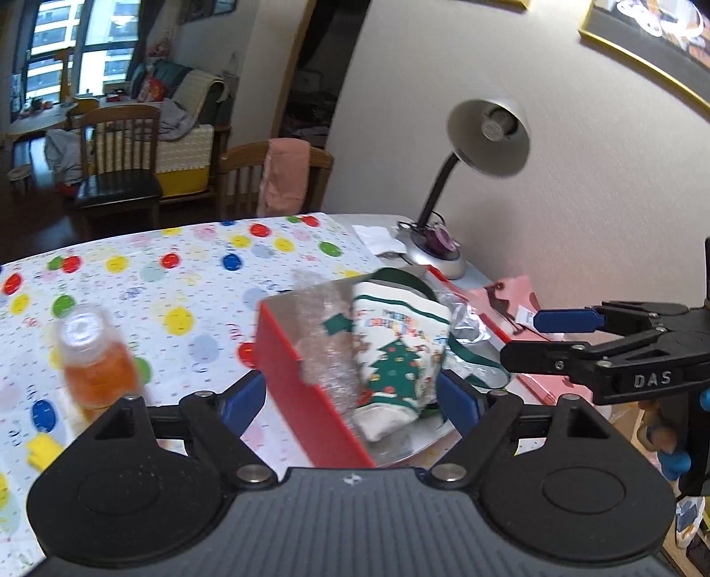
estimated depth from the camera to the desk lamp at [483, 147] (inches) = 18
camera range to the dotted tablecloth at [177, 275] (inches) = 18
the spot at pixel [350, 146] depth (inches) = 41
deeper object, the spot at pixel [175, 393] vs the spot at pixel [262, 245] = spot at pixel [262, 245]
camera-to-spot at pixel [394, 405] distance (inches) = 10
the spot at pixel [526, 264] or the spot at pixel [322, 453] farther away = spot at pixel [526, 264]
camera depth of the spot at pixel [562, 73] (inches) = 20
